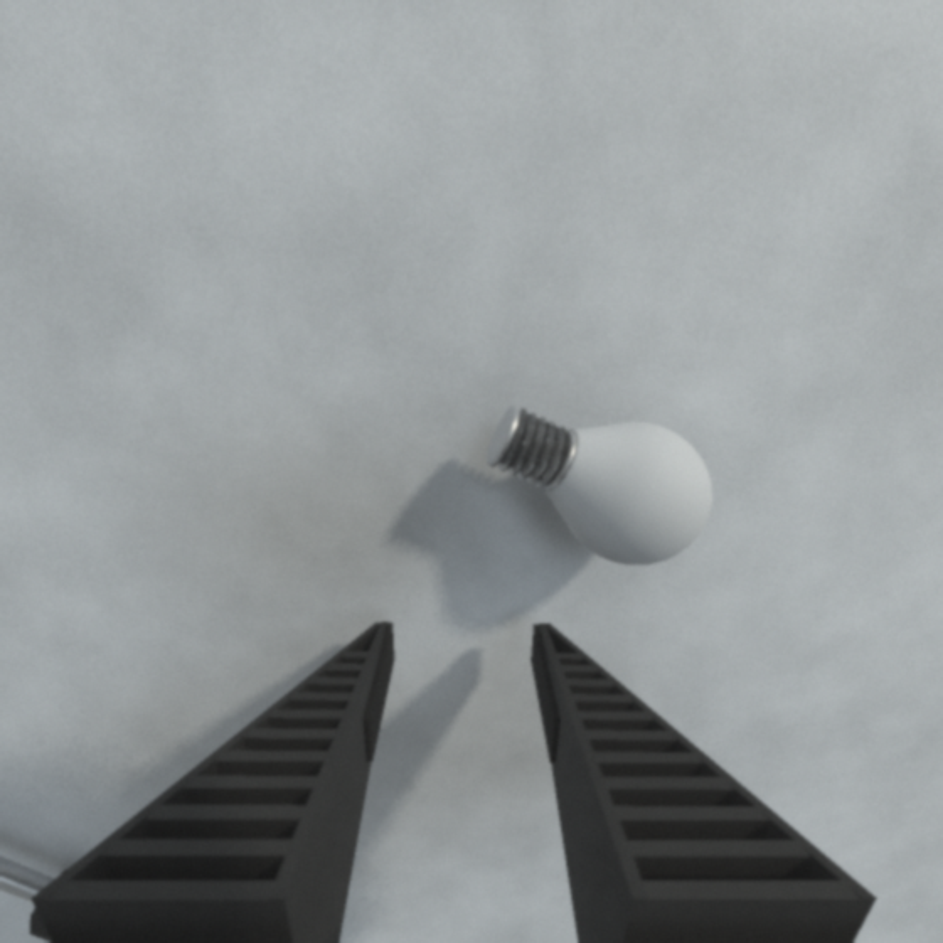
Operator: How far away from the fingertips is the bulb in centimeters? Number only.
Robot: 5.6
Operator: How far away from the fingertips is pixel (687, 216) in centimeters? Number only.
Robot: 10.9
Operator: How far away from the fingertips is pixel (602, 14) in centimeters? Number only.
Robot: 13.2
